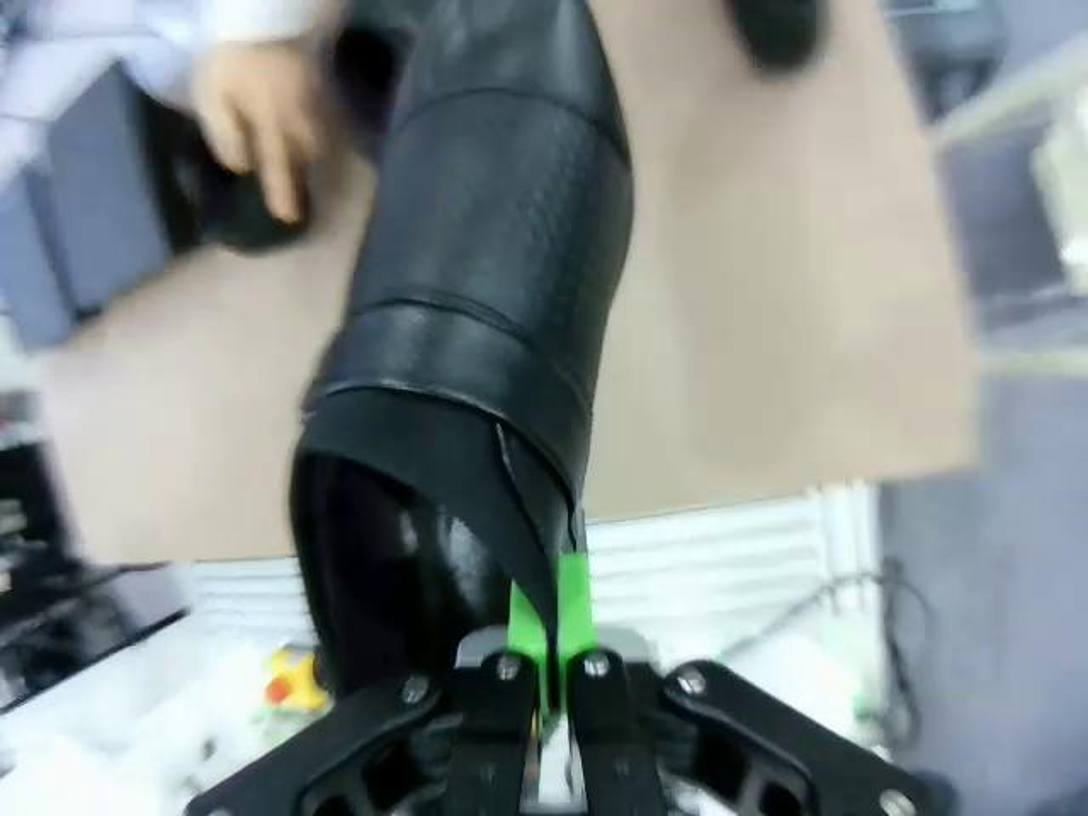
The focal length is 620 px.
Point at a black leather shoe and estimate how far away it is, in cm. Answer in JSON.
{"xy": [444, 451], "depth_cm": 11.4}
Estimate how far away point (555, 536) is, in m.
0.123
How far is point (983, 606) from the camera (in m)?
1.164
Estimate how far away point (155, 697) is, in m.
0.979
